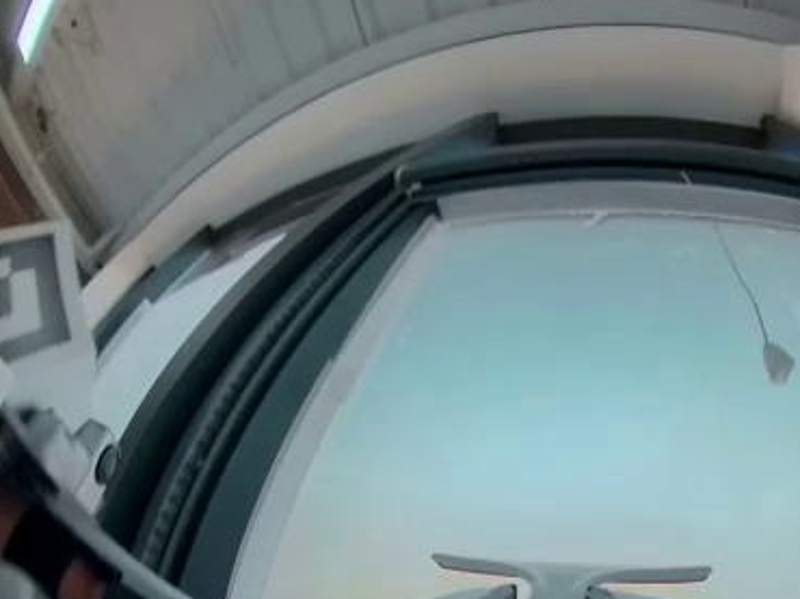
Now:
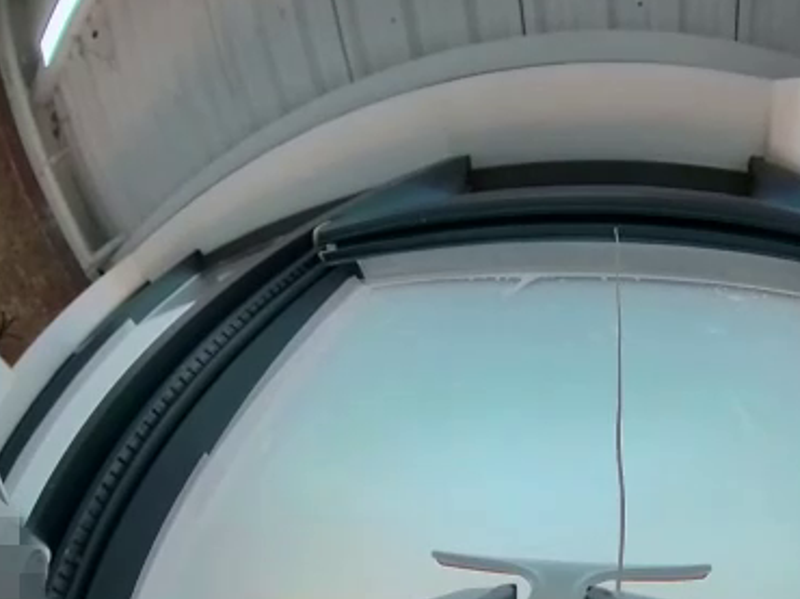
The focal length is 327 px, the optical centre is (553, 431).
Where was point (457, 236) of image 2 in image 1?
[544, 177]
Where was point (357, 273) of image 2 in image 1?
[436, 212]
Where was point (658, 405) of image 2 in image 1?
[729, 299]
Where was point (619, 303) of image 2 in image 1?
[680, 234]
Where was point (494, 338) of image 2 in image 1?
[588, 257]
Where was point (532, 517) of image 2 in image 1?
[665, 363]
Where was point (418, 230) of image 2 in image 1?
[504, 171]
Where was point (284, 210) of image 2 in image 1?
[305, 174]
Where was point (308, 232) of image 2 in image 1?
[387, 174]
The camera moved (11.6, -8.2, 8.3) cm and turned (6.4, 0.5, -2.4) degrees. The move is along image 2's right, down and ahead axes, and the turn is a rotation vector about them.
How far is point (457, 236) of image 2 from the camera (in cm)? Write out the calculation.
In image 1: (544, 177)
Lens distortion: too large to triangulate
Estimated depth ≈ 36.0 cm
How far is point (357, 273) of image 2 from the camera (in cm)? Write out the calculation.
In image 1: (436, 212)
Lens distortion: too large to triangulate
Estimated depth ≈ 45.2 cm
